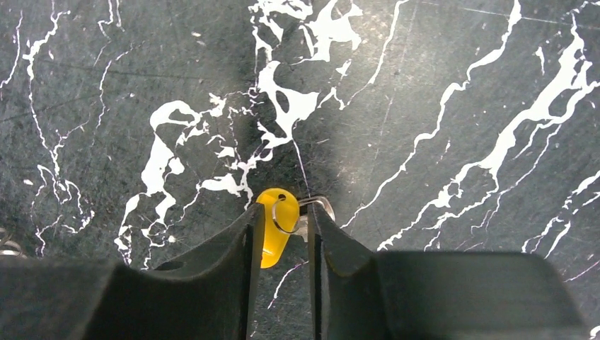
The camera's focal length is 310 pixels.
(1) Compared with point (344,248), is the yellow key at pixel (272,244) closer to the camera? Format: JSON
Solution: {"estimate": false}
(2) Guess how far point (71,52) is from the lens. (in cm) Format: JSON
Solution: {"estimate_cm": 12.3}
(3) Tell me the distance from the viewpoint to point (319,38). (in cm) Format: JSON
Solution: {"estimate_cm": 12.2}
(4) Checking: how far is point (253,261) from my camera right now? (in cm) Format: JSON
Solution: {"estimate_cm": 11.0}
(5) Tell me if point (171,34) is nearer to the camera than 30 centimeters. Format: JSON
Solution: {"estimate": true}
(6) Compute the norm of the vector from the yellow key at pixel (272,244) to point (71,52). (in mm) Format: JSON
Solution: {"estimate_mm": 121}
